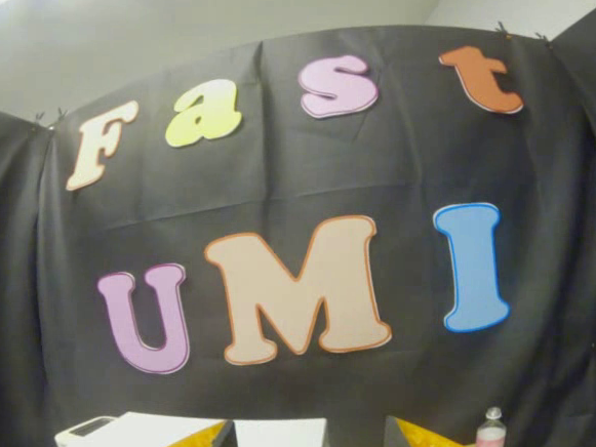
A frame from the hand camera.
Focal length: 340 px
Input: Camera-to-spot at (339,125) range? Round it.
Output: Looks like 74 centimeters.
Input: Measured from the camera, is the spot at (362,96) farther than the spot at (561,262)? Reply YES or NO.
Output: YES
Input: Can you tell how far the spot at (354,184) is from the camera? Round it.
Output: It's about 70 centimeters away.
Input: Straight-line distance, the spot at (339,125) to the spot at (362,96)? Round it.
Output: Roughly 12 centimeters.
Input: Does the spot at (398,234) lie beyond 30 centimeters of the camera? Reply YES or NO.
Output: YES
